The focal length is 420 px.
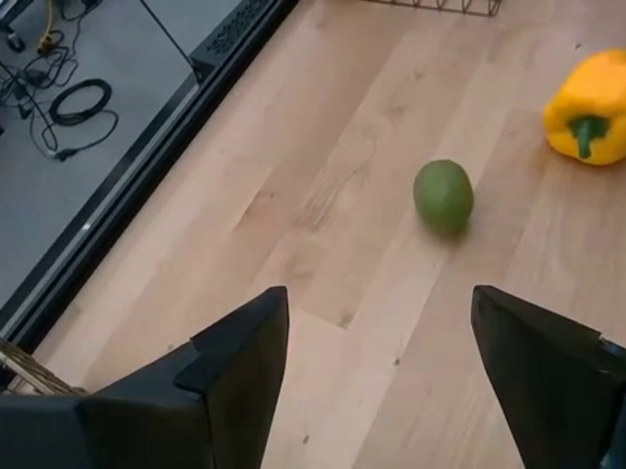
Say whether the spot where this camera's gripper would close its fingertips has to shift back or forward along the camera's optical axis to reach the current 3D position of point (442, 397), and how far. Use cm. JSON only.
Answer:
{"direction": "forward", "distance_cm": 17.4}

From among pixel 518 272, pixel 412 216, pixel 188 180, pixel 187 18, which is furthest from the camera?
pixel 187 18

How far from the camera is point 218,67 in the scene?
1.602ft

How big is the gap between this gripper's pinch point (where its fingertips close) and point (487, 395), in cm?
21.4

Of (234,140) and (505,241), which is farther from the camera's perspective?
(234,140)

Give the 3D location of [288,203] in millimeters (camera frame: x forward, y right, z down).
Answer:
(396, -22, -28)

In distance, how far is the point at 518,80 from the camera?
0.393 metres

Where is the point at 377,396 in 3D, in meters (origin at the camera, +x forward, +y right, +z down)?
(0.294, 0.046, 0.115)

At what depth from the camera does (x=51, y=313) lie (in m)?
0.398

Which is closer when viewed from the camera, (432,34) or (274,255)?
(274,255)

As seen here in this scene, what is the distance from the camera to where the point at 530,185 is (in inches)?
13.31

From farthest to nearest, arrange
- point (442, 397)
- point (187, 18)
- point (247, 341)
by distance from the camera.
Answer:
point (187, 18), point (442, 397), point (247, 341)

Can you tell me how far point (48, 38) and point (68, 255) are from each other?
2.599m

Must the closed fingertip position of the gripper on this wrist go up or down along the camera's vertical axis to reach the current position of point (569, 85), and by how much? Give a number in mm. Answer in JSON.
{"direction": "up", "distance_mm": 131}

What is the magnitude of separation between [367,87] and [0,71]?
2.683 meters

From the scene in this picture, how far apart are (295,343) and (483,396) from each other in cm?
14.1

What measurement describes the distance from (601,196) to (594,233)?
3.5cm

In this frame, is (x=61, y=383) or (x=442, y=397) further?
(x=61, y=383)

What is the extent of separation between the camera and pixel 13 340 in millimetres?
382

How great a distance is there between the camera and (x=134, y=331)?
0.375 meters

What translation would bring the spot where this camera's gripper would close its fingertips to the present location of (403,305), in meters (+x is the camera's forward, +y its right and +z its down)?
(0.212, 0.052, 0.034)

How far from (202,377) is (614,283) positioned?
0.320m

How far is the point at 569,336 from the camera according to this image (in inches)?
2.80

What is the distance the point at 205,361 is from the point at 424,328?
264 mm

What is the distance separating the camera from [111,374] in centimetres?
36.1

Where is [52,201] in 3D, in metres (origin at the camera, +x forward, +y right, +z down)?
(1.785, -1.056, -0.135)

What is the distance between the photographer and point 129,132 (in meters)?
1.860
